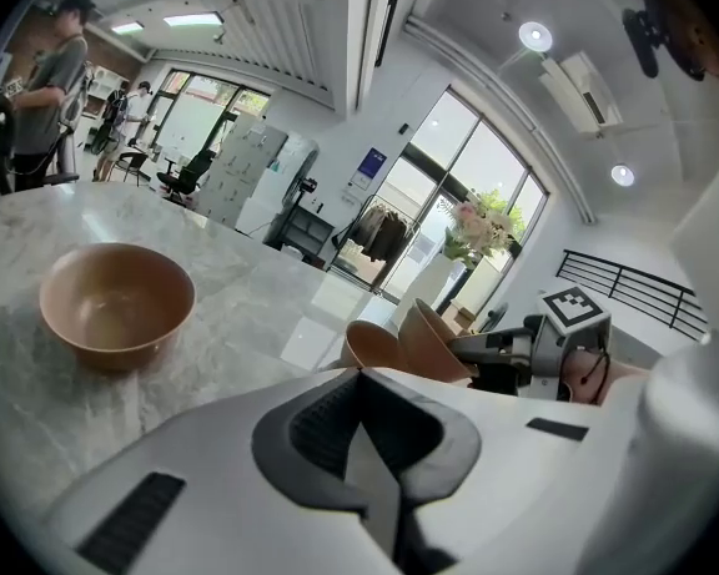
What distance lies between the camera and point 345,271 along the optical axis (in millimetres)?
3551

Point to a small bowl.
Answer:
[117,302]

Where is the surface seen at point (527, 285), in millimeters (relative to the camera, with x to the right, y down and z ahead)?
(4002, -15, 3647)

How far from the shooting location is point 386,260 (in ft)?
9.850

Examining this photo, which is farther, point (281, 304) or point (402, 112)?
point (402, 112)

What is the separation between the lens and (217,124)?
2.346 meters

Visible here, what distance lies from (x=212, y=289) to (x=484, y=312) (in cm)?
481.5

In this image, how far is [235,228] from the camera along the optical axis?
2405 millimetres

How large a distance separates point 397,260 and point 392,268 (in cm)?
19.6

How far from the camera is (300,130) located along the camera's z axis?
238.1 cm

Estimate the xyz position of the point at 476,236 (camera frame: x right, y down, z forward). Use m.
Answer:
(0.242, -0.104, 0.347)

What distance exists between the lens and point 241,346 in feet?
0.561

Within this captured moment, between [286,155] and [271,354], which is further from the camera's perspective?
[286,155]

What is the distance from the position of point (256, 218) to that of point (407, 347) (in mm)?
2814

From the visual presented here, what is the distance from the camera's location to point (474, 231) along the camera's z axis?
33.9 centimetres

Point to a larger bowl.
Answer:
[438, 332]

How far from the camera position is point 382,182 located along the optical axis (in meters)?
2.824

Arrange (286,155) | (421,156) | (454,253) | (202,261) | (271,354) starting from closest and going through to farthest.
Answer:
(271,354)
(202,261)
(454,253)
(286,155)
(421,156)

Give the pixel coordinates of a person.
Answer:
(51, 77)

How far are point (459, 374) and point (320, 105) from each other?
3.773 metres
